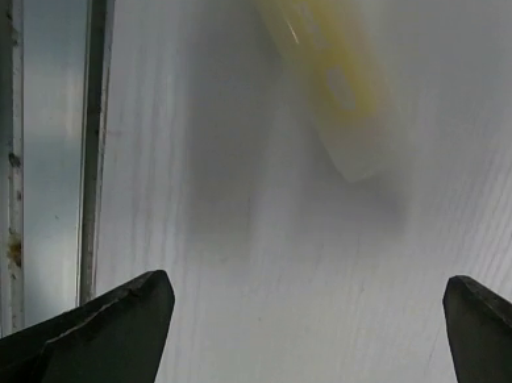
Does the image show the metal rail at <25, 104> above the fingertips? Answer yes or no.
Yes.
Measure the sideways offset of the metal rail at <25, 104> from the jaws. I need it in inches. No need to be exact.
Left by 4 inches.
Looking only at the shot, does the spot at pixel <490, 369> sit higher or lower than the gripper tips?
Lower.
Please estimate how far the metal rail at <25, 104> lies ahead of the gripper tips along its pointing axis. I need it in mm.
Approx. 50 millimeters.
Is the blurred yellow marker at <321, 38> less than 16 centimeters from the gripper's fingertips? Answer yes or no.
Yes.
